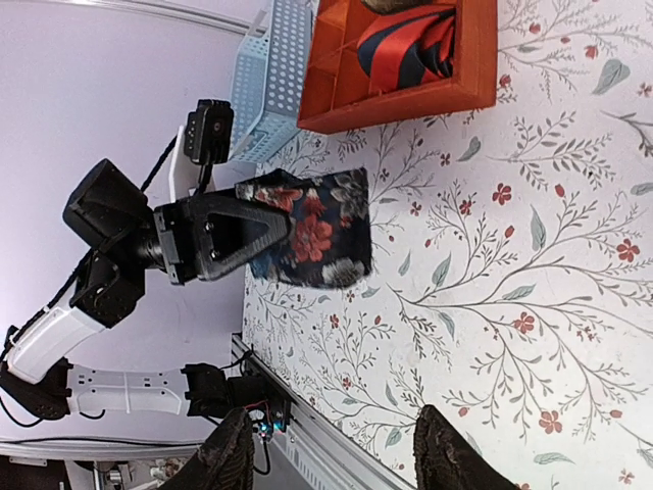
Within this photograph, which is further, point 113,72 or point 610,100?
point 113,72

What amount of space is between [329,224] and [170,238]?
0.125 meters

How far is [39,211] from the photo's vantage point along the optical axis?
533 mm

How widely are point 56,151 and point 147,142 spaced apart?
203 millimetres

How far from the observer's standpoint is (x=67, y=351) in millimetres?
321

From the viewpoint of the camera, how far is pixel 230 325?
2.543 feet

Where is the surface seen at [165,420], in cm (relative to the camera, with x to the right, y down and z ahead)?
(-37.9, 41.3, 68.1)

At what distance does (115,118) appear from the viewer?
61.0 cm

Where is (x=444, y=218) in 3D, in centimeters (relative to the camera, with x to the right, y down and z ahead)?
(9.9, -2.0, 28.6)

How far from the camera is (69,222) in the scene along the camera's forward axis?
0.827ft

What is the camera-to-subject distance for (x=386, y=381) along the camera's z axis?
329 mm

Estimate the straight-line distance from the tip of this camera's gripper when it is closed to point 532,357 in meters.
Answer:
0.180

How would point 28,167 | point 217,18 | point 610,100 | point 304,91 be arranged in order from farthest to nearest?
point 217,18 → point 28,167 → point 304,91 → point 610,100

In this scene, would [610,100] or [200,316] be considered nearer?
[610,100]

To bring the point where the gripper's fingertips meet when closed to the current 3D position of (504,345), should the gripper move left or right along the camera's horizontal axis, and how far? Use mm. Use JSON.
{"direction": "right", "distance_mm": 127}

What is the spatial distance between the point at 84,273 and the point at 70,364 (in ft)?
0.680

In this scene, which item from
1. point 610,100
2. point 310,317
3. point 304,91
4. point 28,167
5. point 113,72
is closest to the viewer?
point 610,100

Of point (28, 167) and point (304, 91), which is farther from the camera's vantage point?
point (28, 167)

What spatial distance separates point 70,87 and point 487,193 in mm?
786

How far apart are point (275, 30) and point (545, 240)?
0.513m

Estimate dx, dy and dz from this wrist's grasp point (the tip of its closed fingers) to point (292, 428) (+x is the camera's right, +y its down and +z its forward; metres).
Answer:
(-0.058, 0.238, 0.398)

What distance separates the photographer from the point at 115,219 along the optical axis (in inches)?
10.40

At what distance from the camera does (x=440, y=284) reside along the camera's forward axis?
0.934 ft

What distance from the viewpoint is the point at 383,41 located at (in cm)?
22.7

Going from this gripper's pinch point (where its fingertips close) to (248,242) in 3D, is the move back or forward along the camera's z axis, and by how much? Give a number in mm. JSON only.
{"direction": "forward", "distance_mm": 153}

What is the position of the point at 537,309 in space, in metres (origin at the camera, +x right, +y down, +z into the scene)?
(0.143, 0.046, 0.206)

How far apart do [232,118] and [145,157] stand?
503 millimetres
